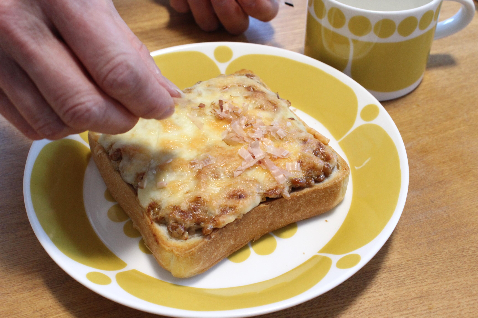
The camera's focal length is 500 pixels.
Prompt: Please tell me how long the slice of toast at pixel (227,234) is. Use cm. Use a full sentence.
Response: Judging from the image, the slice of toast at pixel (227,234) is about 11.8 cm long.

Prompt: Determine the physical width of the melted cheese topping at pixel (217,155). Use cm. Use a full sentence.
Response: From the image, the width of the melted cheese topping at pixel (217,155) is estimated at 11.0 cm.

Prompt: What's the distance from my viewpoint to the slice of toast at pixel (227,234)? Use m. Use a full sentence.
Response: The distance from the camera to the slice of toast at pixel (227,234) is 0.272 m.

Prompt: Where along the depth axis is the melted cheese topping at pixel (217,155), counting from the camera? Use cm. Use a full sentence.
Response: Relative to the camera, the melted cheese topping at pixel (217,155) sits at a depth of 28.1 cm.

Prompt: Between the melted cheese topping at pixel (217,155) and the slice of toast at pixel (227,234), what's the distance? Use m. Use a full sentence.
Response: A straight line from the melted cheese topping at pixel (217,155) to the slice of toast at pixel (227,234) would be 0.044 m long.

